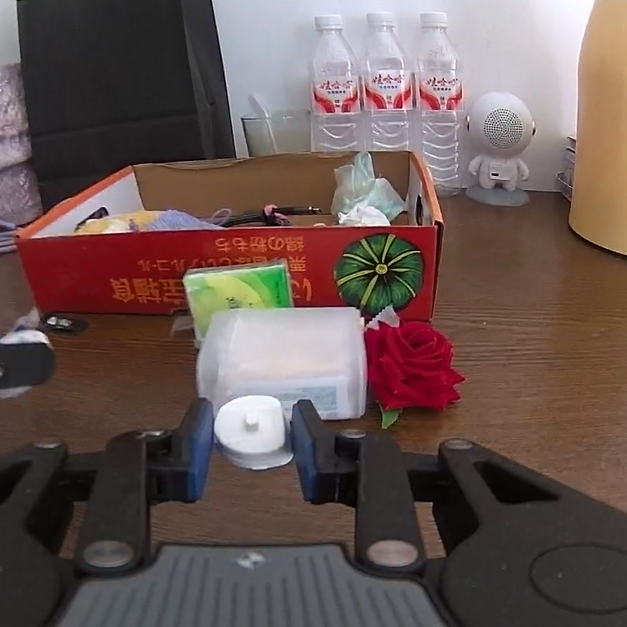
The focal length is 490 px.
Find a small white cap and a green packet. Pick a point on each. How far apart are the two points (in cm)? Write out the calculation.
Small white cap: at (249, 425), depth ~ 12.8 cm
Green packet: at (259, 283), depth ~ 30.4 cm
Difference across the image ~ 4.3 cm
Depth difference = 30.4 - 12.8 = 17.6 cm
Total distance = sqrt(difference across the image**2 + depth difference**2) = sqrt(4.3**2 + 17.6**2) = 18.1 cm
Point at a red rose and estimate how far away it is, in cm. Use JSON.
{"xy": [408, 357], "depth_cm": 23.4}
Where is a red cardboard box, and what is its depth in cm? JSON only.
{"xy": [361, 266], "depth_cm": 30.8}
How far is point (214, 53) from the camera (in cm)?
55.7
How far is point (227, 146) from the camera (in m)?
0.61
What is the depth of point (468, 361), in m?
0.28
